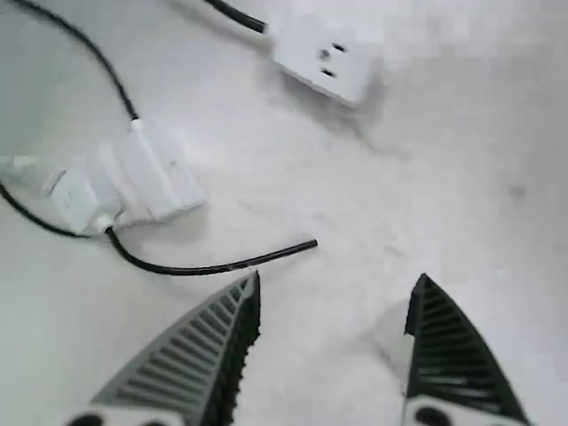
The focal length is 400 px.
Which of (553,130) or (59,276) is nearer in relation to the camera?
(553,130)

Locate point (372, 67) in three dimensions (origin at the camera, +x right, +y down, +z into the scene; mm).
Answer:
(45, -67, 192)

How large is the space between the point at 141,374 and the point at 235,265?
0.136 metres

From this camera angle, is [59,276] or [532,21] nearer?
[532,21]

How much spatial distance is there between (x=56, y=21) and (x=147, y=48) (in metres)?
0.056

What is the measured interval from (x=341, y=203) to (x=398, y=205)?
0.030 m

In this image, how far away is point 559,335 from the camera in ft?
0.695

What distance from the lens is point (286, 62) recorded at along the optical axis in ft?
0.599

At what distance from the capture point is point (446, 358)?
93mm

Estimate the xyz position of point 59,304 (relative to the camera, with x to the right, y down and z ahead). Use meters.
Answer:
(-0.143, 0.063, 0.266)

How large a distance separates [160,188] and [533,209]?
187mm

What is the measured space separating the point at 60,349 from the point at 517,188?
0.294 meters

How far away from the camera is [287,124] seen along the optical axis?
8.44 inches

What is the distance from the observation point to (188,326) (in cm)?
10.5

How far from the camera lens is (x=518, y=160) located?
0.641ft

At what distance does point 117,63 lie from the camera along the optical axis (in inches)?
8.37

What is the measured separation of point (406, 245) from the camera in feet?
0.707

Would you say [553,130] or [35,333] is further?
[35,333]

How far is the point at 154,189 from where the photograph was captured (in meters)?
0.207

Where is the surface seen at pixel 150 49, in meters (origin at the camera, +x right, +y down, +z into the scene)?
(-0.065, -0.082, 0.207)

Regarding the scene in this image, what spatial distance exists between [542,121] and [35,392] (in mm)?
354
